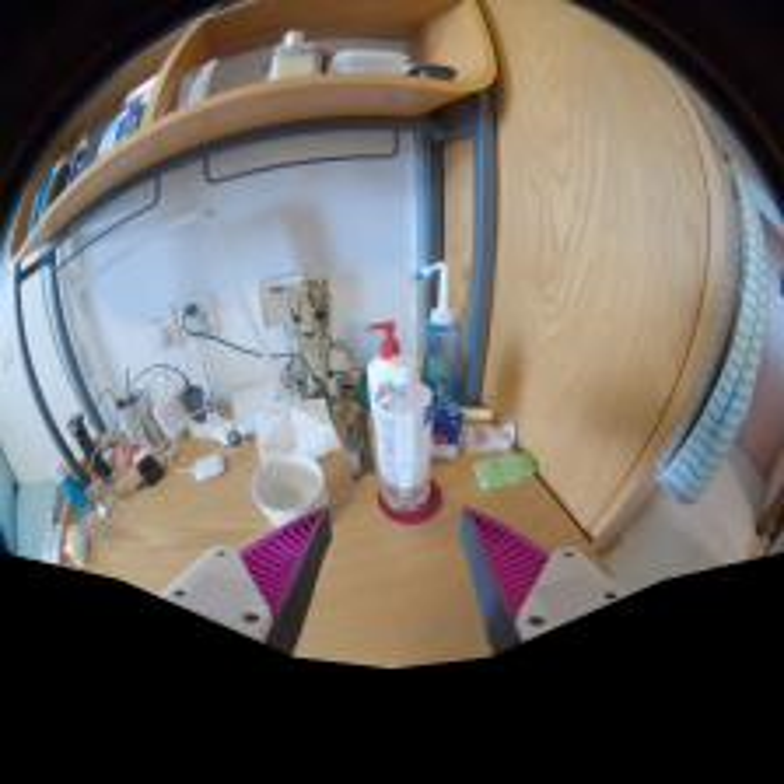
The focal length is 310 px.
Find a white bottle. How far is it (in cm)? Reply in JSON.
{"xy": [404, 404], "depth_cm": 27.3}
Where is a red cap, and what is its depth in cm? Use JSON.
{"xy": [390, 348], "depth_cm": 40.9}
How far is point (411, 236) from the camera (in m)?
0.55
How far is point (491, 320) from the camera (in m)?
0.46
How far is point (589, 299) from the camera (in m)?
0.26
